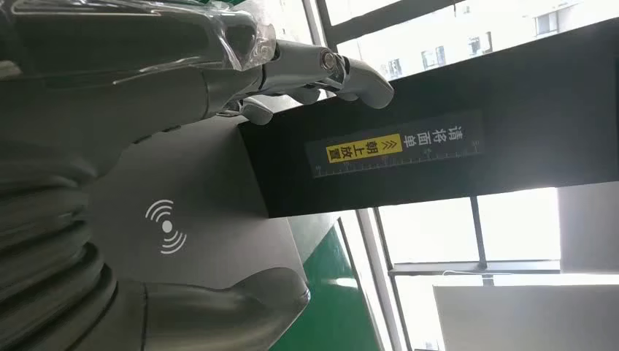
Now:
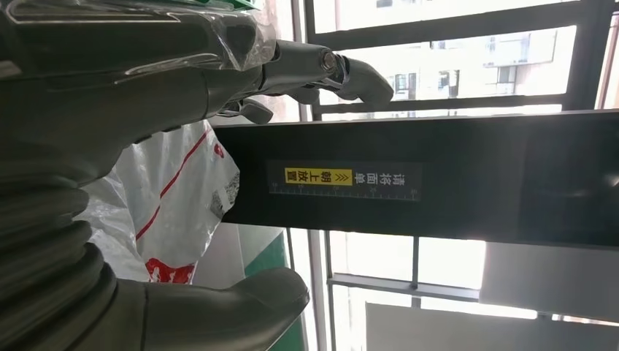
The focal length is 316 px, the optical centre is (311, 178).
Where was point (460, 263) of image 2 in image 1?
[531, 233]
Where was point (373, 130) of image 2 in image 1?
[414, 85]
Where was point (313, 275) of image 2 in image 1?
[373, 268]
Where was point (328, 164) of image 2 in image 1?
[371, 134]
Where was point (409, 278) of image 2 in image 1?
[476, 257]
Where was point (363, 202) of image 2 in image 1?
[417, 168]
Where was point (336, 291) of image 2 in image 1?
[400, 282]
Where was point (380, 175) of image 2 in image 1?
[433, 133]
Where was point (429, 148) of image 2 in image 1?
[484, 90]
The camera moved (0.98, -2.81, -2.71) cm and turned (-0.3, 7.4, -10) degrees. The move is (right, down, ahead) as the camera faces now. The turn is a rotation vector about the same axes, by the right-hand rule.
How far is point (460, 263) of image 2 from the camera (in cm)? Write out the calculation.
In image 1: (531, 233)
Lens distortion: small
With the camera's turn undone = (531, 233) rotated by (0.3, -7.4, 10) degrees = (464, 259)
Shift in x = 464 - 460 = 4 px, too small to triangulate
Estimated depth ≈ 171.5 cm
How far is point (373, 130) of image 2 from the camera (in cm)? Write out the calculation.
In image 1: (414, 85)
Lens distortion: small
With the camera's turn undone = (414, 85) rotated by (0.3, -7.4, 10) degrees = (385, 102)
Shift in y = 102 - 130 = -28 px
Pixels from centre = 102 - 178 = -76 px
Depth = (focal length * move down - pixels from centre * move ahead) / shift = (316 * (-2.81) - (-76) * (-2.71)) / (-28) = (-887.96 - 205.96) / (-28) = -1093.92 / (-28) = 39.1 cm
